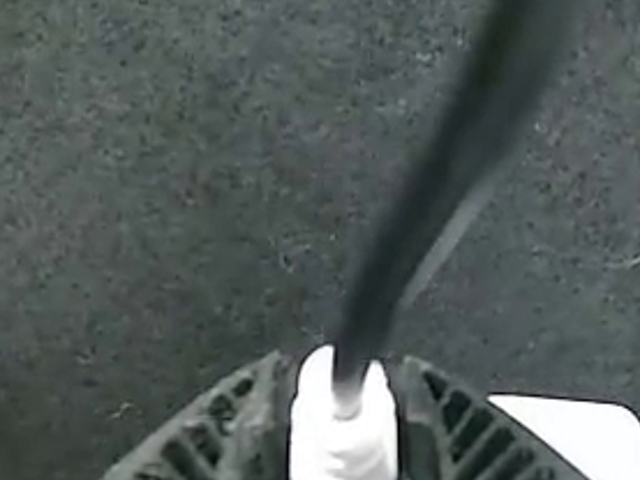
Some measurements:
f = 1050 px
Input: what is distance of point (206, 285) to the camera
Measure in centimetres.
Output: 16.3 centimetres.
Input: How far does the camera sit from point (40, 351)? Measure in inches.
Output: 6.4 inches.
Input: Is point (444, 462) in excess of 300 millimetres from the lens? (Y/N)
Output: N.
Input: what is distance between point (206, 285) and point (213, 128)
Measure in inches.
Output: 1.0 inches.
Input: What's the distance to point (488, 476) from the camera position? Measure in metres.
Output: 0.108 metres.
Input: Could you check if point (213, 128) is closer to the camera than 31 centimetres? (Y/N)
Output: Y.
